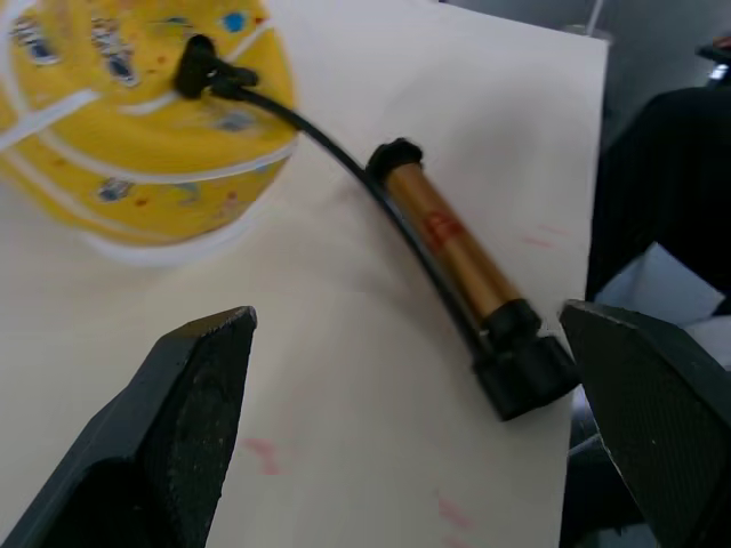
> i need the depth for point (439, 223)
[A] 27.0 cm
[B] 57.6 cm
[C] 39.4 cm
A
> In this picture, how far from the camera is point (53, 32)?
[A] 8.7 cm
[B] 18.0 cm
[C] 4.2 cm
B
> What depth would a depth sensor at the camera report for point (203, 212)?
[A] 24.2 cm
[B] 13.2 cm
A
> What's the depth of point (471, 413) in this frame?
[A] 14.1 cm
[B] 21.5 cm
B
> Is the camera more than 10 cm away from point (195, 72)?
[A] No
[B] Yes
B
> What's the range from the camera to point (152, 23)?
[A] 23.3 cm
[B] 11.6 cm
A
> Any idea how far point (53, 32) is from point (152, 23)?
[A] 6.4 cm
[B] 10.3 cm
A
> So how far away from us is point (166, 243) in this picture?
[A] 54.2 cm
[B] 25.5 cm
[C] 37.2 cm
B
